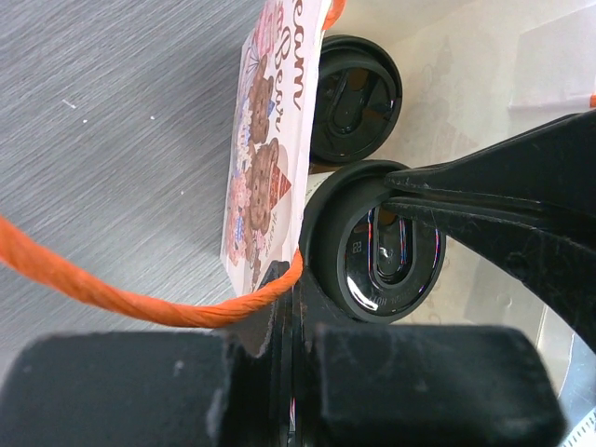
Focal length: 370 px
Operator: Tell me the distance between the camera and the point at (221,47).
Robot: 13.5 in
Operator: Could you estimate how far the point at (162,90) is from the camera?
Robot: 13.1 in
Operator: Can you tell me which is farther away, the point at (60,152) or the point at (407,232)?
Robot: the point at (60,152)
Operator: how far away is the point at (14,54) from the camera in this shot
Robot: 11.6 in
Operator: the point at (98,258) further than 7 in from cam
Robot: yep
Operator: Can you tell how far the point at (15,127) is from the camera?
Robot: 12.0 in
